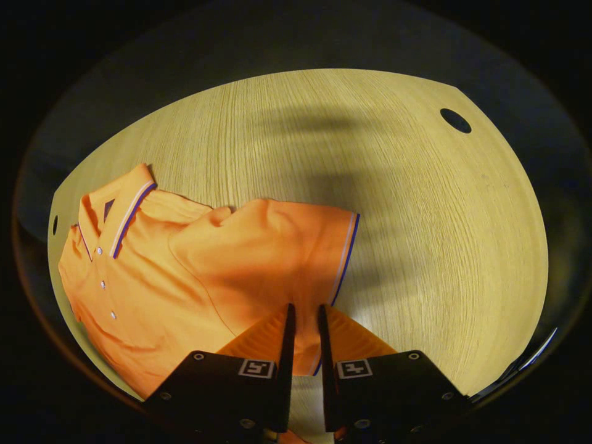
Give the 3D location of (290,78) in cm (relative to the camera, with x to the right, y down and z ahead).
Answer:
(-1.0, -21.1, 19.1)

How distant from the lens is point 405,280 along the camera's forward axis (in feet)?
0.42

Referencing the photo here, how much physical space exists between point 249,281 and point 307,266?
0.148ft

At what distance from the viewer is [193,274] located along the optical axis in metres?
0.14

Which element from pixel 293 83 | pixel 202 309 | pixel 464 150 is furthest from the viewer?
pixel 293 83

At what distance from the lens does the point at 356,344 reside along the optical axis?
0.265ft

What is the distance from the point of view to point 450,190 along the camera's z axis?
0.471 feet

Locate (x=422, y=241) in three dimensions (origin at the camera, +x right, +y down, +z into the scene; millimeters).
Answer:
(101, 17, 135)

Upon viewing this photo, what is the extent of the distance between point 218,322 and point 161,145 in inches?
8.72

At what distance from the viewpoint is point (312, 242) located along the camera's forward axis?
145mm

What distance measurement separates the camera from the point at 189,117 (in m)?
0.18

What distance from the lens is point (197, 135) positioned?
175 millimetres

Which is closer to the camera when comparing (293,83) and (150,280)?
(150,280)

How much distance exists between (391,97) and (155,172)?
0.29 meters

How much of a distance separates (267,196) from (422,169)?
0.14 meters

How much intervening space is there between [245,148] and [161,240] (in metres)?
0.12

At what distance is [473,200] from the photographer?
5.48 inches

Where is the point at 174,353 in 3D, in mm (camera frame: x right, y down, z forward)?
(-120, 142, 122)

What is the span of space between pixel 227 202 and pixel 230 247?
4.2cm

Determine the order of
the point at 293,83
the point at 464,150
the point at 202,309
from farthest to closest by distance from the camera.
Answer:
the point at 293,83 > the point at 464,150 > the point at 202,309

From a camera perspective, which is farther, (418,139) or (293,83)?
(293,83)

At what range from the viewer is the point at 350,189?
0.494ft

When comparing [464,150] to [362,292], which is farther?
[464,150]
